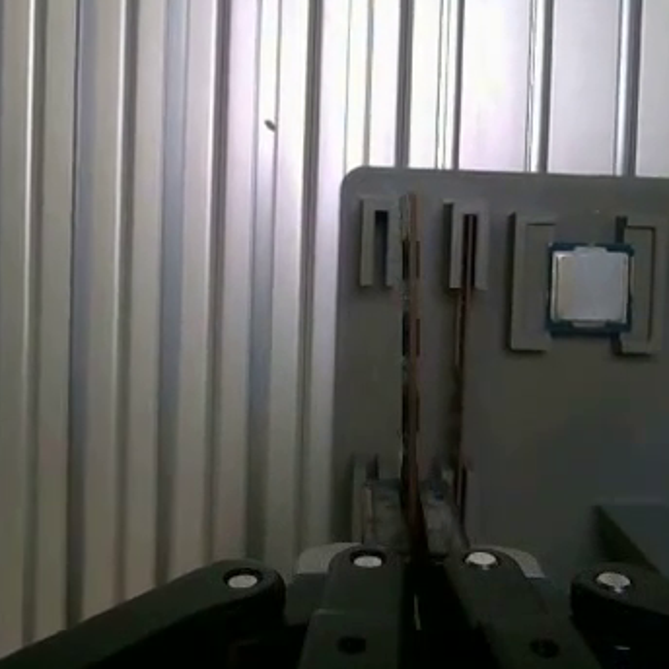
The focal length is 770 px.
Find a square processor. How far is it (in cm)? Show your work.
Position in the image: (590, 275)
Edges: (591, 246), (591, 333)
Apparent size = 333 − 246 = 87 px
Physical size ≈ 3.7 cm
Depth = focal length × physical size ÷ apparent size = 770 × 3.7 ÷ 87 = 32.7 cm
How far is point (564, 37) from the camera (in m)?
0.335
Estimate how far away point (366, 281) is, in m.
0.314
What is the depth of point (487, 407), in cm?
33.2
